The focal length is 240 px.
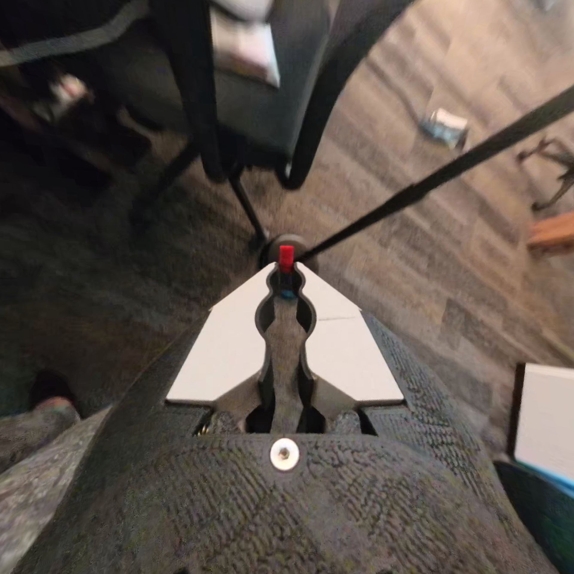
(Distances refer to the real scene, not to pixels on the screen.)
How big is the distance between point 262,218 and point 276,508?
3.151ft

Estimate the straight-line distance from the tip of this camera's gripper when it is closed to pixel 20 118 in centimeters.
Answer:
99.9

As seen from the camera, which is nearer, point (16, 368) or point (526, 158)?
point (16, 368)

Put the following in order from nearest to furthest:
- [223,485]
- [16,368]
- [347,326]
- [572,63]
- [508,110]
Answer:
[223,485] → [347,326] → [16,368] → [508,110] → [572,63]

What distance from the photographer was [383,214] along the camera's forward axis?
1.603ft

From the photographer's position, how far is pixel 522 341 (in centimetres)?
148.2

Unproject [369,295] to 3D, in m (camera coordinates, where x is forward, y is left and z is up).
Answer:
(1.097, -0.375, -0.040)

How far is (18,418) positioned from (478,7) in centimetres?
333.8

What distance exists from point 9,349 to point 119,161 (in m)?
0.62

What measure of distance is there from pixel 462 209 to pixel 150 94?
165.1 centimetres

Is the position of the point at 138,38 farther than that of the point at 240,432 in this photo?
Yes

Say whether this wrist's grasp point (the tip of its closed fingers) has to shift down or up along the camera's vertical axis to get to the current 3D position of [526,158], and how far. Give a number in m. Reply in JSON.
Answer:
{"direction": "up", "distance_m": 0.940}

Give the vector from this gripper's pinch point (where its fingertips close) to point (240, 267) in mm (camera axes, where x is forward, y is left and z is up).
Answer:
(738, 173, 59)

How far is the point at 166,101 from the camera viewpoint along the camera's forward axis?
387mm

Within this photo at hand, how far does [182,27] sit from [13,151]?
83.8cm

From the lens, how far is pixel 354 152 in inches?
46.04

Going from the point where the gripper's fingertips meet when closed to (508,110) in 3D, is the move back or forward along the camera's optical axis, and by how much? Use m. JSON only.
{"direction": "forward", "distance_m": 1.636}

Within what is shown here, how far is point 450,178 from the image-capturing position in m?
0.37

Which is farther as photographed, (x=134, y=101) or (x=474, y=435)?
(x=134, y=101)

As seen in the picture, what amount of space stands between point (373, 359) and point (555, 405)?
185.6 cm

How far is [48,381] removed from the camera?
0.63 meters

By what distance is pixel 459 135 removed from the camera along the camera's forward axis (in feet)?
4.77

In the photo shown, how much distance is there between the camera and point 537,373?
1347mm

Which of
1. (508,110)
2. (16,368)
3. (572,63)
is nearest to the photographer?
(16,368)

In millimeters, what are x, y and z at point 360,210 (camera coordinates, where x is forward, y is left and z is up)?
(1139, -348, 364)

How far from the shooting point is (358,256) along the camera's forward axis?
1.10 metres

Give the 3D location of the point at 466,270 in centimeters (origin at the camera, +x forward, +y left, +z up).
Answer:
(137.0, -101.9, 9.3)
